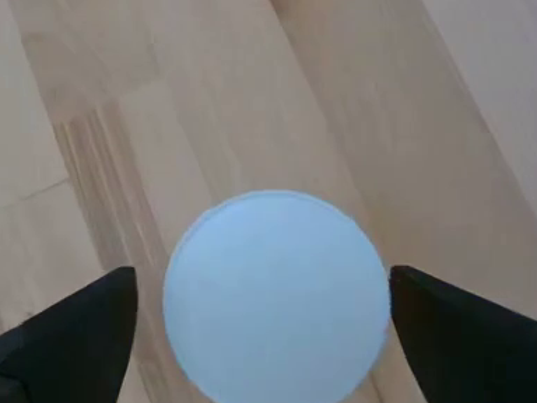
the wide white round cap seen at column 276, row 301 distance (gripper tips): 2.3 cm.
